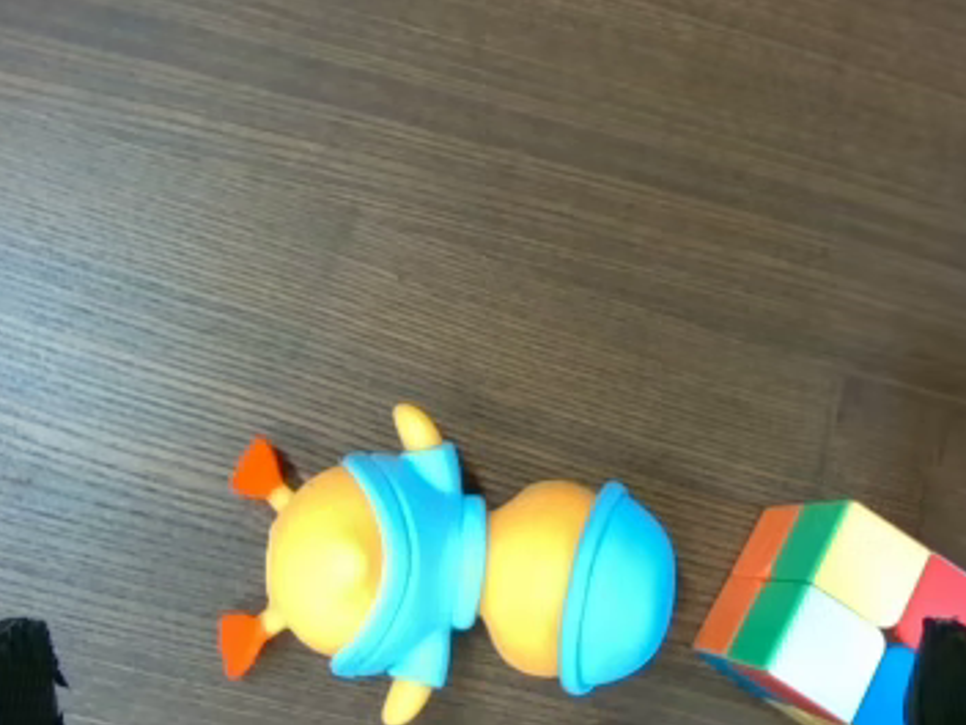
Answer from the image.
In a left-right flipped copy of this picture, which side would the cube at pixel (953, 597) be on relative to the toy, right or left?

Left

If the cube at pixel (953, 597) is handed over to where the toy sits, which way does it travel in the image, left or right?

Left

